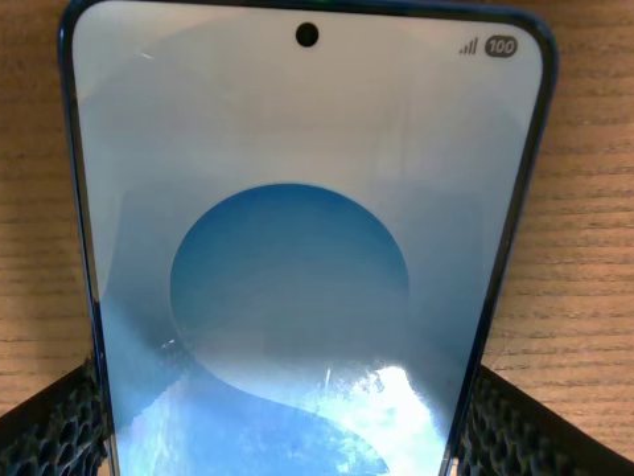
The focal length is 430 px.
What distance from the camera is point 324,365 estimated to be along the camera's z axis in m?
0.086

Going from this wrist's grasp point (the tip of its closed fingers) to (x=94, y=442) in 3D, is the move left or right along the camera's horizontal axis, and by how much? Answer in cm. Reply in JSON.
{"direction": "left", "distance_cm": 4.0}

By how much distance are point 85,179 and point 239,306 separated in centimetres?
3.5

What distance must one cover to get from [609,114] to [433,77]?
35mm

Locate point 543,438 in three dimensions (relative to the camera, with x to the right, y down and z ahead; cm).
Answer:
(3.7, 3.3, 7.2)

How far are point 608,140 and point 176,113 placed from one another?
0.075 meters

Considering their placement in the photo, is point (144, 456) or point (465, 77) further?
point (144, 456)

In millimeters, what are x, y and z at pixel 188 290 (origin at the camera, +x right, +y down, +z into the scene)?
(-24, 10, 78)

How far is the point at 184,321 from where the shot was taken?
8.1cm

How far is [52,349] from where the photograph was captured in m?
0.090

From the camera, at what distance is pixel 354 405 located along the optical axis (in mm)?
90

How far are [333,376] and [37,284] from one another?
0.064 metres

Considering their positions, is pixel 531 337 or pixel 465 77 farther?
pixel 531 337

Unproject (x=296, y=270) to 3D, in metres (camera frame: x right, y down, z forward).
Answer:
(-0.004, 0.006, 0.078)

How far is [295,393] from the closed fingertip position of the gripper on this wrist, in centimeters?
0.8

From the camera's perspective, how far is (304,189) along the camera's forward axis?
2.87 inches

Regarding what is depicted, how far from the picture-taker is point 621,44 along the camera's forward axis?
0.243ft

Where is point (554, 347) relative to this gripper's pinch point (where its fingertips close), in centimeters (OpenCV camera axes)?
(5.9, -1.0, 0.1)

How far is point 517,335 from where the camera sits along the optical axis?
0.308 feet

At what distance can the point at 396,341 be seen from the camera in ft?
0.278

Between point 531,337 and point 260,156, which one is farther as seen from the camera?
point 531,337

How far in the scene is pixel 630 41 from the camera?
7.4cm

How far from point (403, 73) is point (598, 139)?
4.0 centimetres
